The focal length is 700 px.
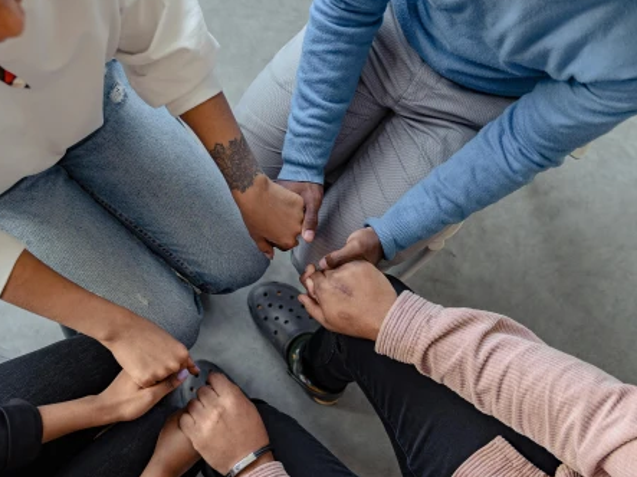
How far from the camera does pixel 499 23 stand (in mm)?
953

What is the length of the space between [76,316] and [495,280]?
959mm

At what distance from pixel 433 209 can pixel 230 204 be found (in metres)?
0.35

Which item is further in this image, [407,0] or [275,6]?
[275,6]

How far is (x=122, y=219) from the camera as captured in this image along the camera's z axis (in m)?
1.18

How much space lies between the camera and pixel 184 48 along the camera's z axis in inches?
37.9

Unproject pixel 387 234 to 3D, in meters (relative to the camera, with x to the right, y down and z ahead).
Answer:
(0.11, -0.01, 1.15)

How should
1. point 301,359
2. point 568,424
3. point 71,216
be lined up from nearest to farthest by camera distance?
point 568,424 → point 71,216 → point 301,359

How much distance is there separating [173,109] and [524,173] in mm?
529

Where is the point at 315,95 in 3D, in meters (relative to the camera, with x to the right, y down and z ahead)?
(-0.01, -0.22, 1.11)

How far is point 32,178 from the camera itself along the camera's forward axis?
1038 millimetres

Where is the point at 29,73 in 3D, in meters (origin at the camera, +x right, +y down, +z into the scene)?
(-0.34, -0.19, 0.80)

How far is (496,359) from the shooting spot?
0.96 m

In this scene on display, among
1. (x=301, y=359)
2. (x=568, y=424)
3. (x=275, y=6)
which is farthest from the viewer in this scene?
(x=275, y=6)

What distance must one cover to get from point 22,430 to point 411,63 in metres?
0.82

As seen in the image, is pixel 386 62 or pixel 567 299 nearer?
pixel 386 62

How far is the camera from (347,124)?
49.1 inches

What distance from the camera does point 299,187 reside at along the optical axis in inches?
47.2

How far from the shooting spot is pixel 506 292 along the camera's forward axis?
5.20 ft

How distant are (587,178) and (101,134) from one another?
112cm

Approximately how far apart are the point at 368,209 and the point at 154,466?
553 millimetres

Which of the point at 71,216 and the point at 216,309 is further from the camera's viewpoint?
the point at 216,309

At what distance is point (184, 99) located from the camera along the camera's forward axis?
3.40 ft
